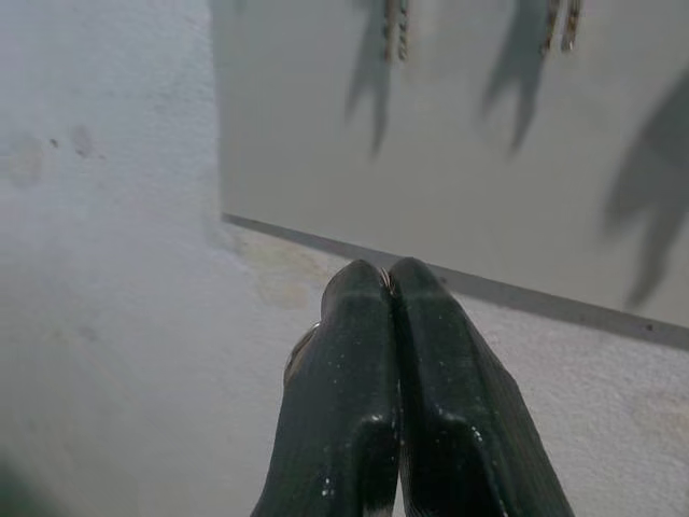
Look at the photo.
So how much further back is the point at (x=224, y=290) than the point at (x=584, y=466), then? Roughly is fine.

0.10 metres.

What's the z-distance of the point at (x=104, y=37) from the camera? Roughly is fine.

0.28 metres.

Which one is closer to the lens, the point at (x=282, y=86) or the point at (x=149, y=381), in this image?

The point at (x=282, y=86).

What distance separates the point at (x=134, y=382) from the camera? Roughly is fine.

0.42 metres.

